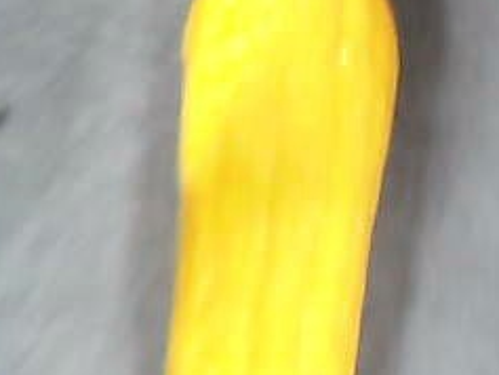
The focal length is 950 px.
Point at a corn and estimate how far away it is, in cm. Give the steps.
Position in the image: (268, 270)
Endpoints: (175, 283), (364, 295)
Apparent span = √((364 - 175)² + (295 - 283)²) = 189 px
Physical span ≈ 3.6 cm
Distance from the camera = focal length · physical span / apparent span = 950 · 3.6 / 189 = 18.1 cm
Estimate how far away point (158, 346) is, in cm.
21.0
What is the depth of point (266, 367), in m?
0.172
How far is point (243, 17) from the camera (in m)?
0.173
